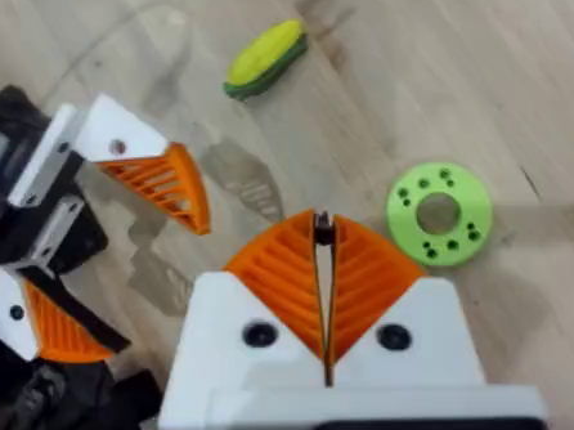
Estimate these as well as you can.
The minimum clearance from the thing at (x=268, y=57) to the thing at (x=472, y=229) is 6 inches.
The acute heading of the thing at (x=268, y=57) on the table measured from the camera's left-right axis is 44°.
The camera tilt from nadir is 15°.
